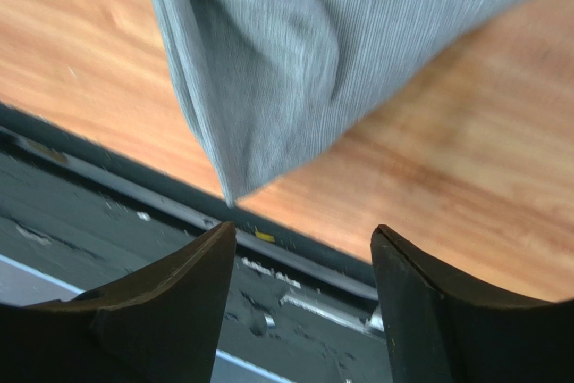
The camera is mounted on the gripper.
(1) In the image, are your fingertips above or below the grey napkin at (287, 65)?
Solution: The fingertips appear below the grey napkin at (287, 65) in the image.
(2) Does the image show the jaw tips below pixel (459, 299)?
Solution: No.
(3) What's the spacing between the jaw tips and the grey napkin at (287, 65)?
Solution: Around 6.8 cm to the grey napkin at (287, 65).
